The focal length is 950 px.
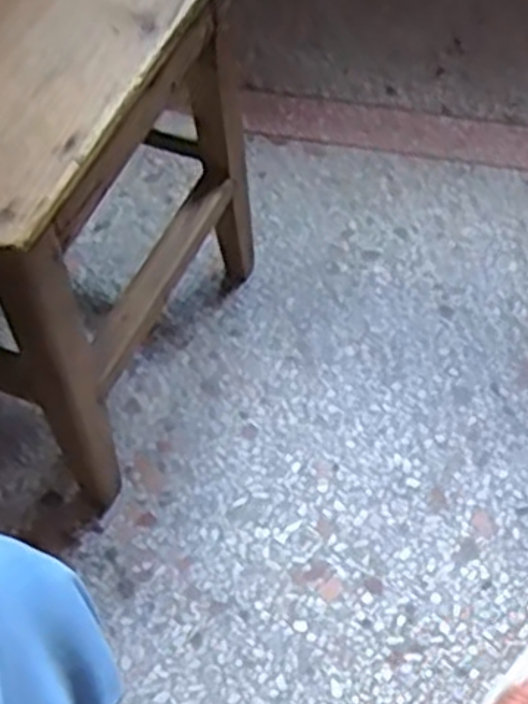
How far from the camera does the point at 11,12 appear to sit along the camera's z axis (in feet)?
2.401

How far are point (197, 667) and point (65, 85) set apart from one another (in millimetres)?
459

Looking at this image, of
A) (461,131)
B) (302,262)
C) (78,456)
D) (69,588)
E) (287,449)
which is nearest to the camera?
(69,588)

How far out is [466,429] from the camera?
0.907m

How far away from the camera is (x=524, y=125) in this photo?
1158 mm

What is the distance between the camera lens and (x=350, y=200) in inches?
43.01

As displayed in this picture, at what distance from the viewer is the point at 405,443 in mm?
902

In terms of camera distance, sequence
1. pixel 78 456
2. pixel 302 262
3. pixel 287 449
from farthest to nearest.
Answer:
pixel 302 262, pixel 287 449, pixel 78 456

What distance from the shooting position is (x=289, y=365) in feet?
3.145

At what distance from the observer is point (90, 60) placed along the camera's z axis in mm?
693

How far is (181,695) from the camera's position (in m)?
0.755

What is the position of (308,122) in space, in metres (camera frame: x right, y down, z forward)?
(0.051, -0.264, 1.173)

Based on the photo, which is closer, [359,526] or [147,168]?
[359,526]

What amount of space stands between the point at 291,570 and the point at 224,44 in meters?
0.436

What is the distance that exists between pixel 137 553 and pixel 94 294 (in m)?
0.318

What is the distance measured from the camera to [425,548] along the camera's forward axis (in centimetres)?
83.3

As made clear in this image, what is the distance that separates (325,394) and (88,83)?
38.3 cm

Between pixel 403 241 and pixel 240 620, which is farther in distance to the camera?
pixel 403 241

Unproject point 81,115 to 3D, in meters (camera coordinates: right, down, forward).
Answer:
(-0.121, -0.153, 0.658)

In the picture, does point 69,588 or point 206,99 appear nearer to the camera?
point 69,588

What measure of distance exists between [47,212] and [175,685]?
397 millimetres

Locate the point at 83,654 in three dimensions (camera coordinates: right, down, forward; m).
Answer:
(-0.081, 0.135, 0.406)

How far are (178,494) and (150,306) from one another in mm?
178
